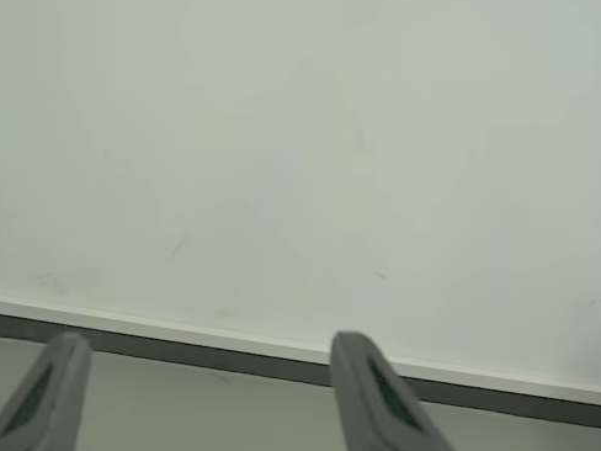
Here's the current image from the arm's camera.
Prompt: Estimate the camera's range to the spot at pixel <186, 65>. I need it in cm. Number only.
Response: 70.9

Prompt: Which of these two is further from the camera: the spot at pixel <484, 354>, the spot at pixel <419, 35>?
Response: spot at pixel <484, 354>

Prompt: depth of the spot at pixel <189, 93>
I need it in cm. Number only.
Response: 72.2

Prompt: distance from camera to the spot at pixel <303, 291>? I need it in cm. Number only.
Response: 84.3

